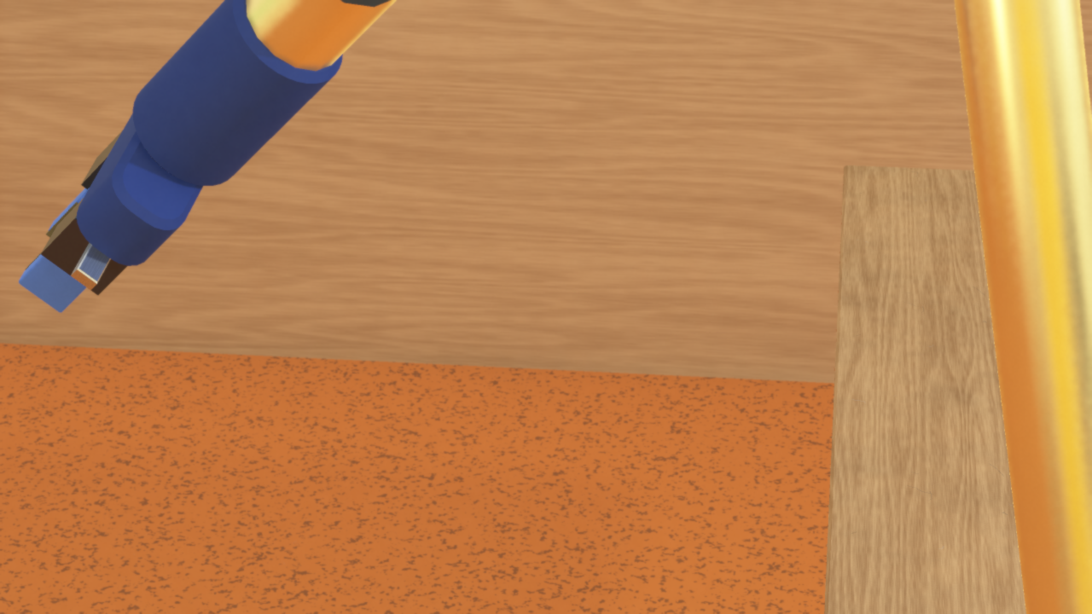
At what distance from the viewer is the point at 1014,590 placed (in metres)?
1.435

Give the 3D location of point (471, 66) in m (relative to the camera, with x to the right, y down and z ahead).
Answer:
(-0.109, -0.353, 3.865)

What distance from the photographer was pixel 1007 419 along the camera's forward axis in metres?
0.923

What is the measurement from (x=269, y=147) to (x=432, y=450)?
552 mm

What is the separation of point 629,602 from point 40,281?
89.12 inches

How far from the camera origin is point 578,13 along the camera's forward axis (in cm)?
381.9

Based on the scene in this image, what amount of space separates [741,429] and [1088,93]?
2932 millimetres

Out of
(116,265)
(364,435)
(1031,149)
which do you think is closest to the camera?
(1031,149)

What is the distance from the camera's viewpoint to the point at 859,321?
1.817m

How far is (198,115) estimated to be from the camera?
100.0 cm

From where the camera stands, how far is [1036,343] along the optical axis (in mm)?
900

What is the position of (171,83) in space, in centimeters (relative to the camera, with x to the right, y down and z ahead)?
(-14.2, -8.5, 100.6)

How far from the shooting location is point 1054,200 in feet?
2.903

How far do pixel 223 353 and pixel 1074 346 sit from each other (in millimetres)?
3245

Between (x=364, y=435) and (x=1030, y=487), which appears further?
(x=364, y=435)

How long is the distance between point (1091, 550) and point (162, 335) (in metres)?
3.250

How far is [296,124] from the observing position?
3.928 meters

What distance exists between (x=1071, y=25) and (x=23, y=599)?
259.4 cm

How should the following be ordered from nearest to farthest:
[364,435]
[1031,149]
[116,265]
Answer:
[1031,149] → [116,265] → [364,435]

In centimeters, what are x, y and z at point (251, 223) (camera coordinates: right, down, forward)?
(-44.5, -12.6, 399.2)

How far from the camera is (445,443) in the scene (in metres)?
3.756

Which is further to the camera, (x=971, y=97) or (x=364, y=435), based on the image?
(x=364, y=435)
